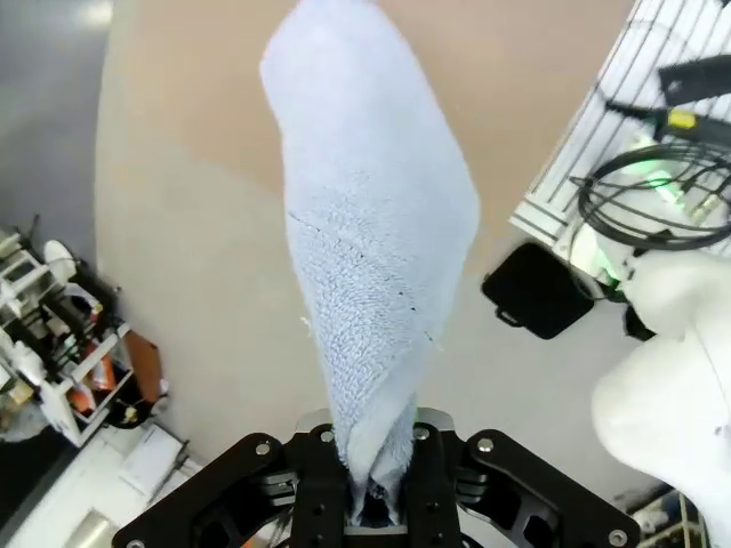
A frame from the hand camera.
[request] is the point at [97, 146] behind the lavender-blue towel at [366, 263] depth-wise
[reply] Yep
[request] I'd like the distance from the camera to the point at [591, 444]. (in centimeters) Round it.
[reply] 181 cm
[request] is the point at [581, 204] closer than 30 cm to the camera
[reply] Nope
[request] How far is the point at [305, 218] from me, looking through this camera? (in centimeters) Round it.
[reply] 13 cm
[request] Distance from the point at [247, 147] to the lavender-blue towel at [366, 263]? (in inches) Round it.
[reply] 18 in
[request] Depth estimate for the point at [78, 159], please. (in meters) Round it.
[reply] 1.83 m
